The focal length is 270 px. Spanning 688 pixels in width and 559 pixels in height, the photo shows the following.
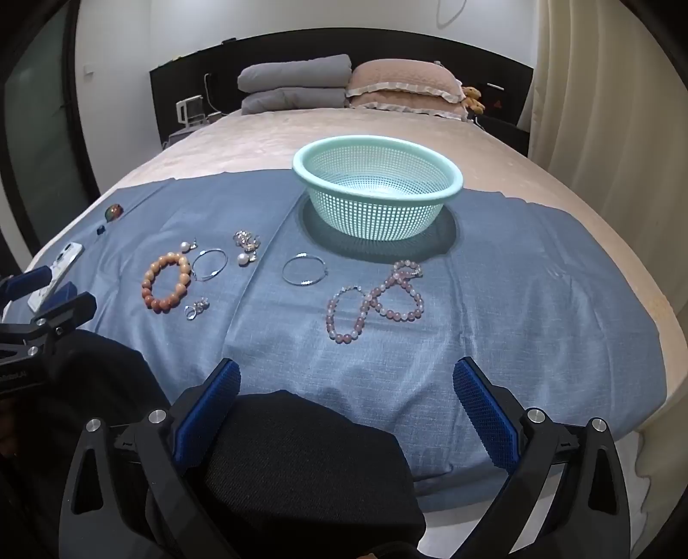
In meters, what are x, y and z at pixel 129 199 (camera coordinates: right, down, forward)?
(-0.476, -0.192, 0.417)

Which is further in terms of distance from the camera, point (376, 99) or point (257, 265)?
point (376, 99)

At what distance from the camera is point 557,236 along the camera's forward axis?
317 millimetres

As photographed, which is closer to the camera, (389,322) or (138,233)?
(389,322)

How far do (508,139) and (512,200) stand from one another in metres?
1.44

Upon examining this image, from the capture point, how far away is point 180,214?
33.7cm

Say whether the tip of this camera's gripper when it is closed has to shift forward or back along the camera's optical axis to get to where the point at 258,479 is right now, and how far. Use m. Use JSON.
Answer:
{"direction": "back", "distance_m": 0.063}

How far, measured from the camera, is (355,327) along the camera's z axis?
20.7 centimetres

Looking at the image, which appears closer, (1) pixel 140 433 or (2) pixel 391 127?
(1) pixel 140 433

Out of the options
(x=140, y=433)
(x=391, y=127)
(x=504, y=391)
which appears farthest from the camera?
(x=391, y=127)

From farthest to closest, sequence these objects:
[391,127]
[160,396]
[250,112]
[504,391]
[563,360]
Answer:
[250,112] > [391,127] > [563,360] > [160,396] > [504,391]

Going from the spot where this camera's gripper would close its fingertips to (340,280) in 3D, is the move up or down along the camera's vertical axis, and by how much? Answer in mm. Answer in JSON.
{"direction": "up", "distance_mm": 42}

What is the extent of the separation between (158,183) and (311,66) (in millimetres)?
1106

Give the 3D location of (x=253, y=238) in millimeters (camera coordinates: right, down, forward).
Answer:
(-102, -54, 285)

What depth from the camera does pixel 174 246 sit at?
281mm

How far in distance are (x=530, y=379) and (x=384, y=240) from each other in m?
0.21

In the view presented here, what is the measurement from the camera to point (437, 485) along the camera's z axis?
0.13 meters

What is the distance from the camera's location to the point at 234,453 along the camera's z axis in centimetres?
7.5

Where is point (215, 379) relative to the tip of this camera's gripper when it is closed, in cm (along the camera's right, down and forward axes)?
(-5.0, -0.1, -4.2)

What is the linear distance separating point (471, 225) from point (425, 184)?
0.09 m

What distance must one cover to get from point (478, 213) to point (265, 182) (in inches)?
13.26

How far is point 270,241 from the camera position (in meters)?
0.28

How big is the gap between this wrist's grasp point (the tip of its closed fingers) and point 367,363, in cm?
6.3

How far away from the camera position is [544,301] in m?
0.23

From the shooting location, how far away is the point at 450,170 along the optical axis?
29.2 cm

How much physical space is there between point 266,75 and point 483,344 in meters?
1.53

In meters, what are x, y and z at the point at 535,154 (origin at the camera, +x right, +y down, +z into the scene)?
(1.186, -0.823, 1.168)
